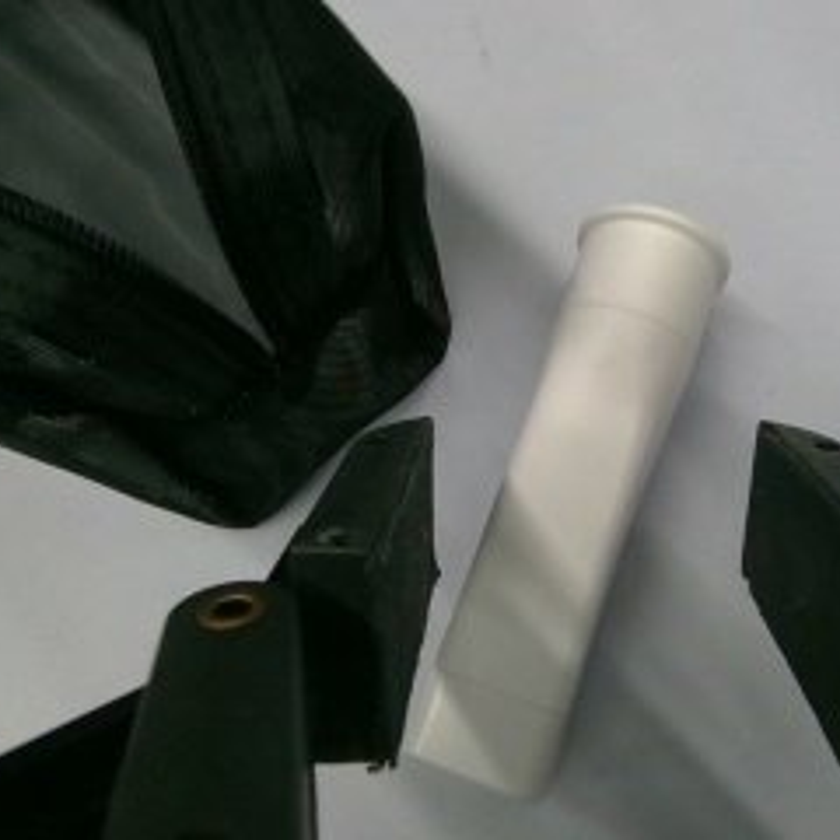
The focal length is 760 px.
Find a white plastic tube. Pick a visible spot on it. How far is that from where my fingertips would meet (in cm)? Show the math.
Where the fingertips would meet: at (577, 463), depth ≈ 11.2 cm
White plastic tube: at (656, 264), depth ≈ 11.9 cm
Forward = object depth − fingertip depth = 11.9 − 11.2 = 0.7 cm
Right of the fingertips ≈ 1.3 cm
Down from the fingertips ≈ -3.1 cm
Distance = √(forward² + right² + down²) = √(0.7² + 1.3² + (-3.1)²) = 3.4 cm
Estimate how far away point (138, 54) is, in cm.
18.6
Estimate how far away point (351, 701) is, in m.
0.07
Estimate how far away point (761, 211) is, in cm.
14.9
